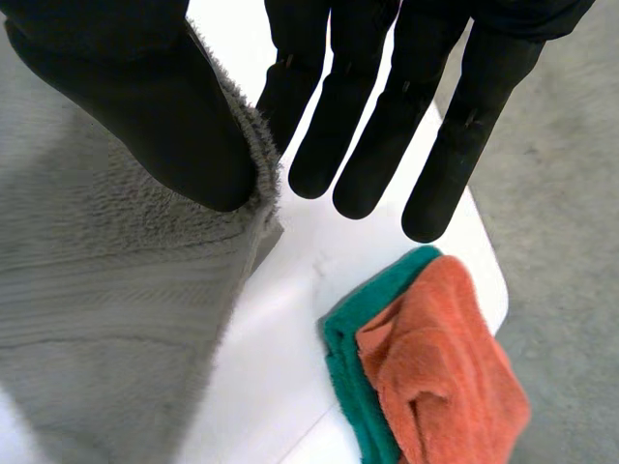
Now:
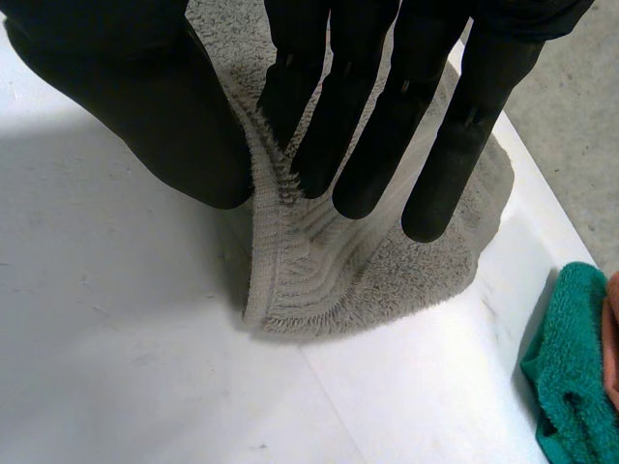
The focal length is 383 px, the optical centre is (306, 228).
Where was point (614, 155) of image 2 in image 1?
[514, 157]
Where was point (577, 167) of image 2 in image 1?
[487, 163]
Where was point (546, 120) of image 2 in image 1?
hidden
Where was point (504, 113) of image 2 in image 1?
[436, 106]
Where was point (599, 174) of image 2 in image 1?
[502, 172]
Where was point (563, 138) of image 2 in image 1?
hidden
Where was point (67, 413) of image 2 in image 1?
out of view
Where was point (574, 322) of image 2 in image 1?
[376, 288]
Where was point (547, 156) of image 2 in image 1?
hidden
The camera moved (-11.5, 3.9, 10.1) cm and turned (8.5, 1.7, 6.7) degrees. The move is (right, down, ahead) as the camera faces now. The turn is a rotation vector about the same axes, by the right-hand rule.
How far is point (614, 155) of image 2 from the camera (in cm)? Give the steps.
Match in image 1: (514, 157)
Lens distortion: small
Without the rotation = (514, 157) rotated by (-8.5, -1.7, -6.7) degrees = (489, 193)
Parallax in x = 489 - 614 = -125 px
Pixels from centre = 489 - 306 = 183 px
Depth = (focal length · move right - pixels from centre · move ahead) / parallax = (383 · (-11.5) - 183 · 10.1) / (-125) = (-4404.5 - 1848.3) / (-125) = -6252.8 / (-125) = 50.0 cm
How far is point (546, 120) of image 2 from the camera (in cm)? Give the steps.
Match in image 1: hidden, so can't triangulate
Depth by eye ≈ 53.2 cm
